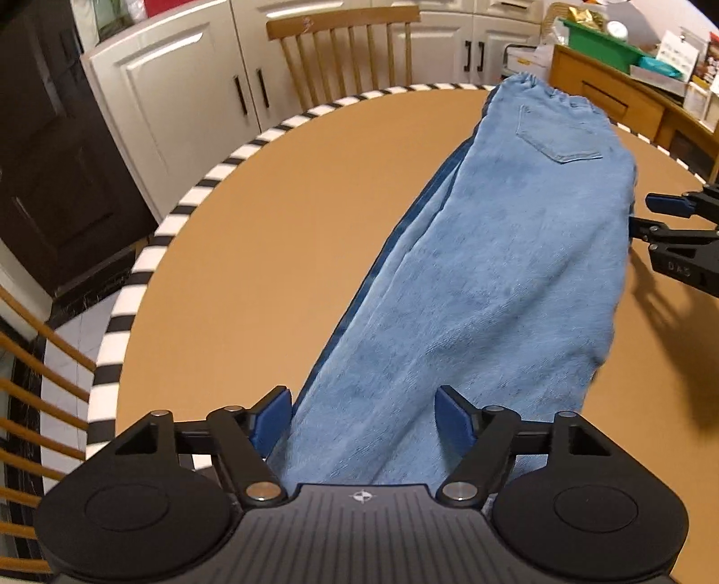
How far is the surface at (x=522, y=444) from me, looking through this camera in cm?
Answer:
8.4
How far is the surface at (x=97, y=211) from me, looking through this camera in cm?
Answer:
117.9
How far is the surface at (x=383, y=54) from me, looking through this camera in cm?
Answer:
80.3
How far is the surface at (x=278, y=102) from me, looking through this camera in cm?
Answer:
87.7
